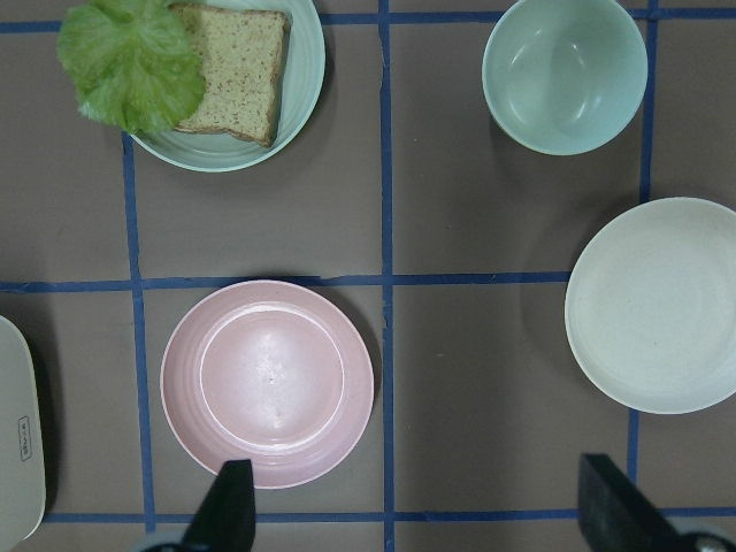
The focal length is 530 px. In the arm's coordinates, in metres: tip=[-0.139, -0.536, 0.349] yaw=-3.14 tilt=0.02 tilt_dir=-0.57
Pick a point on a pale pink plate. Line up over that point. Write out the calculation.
Pale pink plate: pixel (267, 373)
Where the gripper would land: (389, 301)
Error right in the image ≈ -0.121 m
Error up in the image ≈ -0.070 m
Image right, in the arm's axes = (cos(yaw), sin(yaw)) = (cos(-3.14), sin(-3.14)) = (-1.000, -0.002)
Image up, in the arm's axes = (-sin(yaw), cos(yaw)) = (0.002, -1.000)
Move = error right · image right + error up · image up = -0.121 · (-1.000, -0.002) + (-0.070) · (0.002, -1.000) = (0.121, 0.070) m
Goal = tip + move = (-0.139, -0.536) + (0.121, 0.070) = (-0.018, -0.466) m
Length of the move = √(0.121² + 0.070²) = 0.140 m
Lined up before the move (within 0.02 m)? 0.140 ≥ 0.02, so no
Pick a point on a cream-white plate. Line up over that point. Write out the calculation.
Cream-white plate: pixel (650, 301)
Where the gripper would land: (389, 301)
Error right in the image ≈ 0.247 m
Error up in the image ≈ 0.000 m
Image right, in the arm's axes = (cos(yaw), sin(yaw)) = (cos(-3.14), sin(-3.14)) = (-1.000, -0.002)
Image up, in the arm's axes = (-sin(yaw), cos(yaw)) = (0.002, -1.000)
Move = error right · image right + error up · image up = 0.247 · (-1.000, -0.002) + 0.000 · (0.002, -1.000) = (-0.247, 0.000) m
Goal = tip + move = (-0.139, -0.536) + (-0.247, 0.000) = (-0.386, -0.536) m
Length of the move = √((-0.247)² + 0.000²) = 0.247 m
Lined up before the move (within 0.02 m)? 0.247 ≥ 0.02, so no
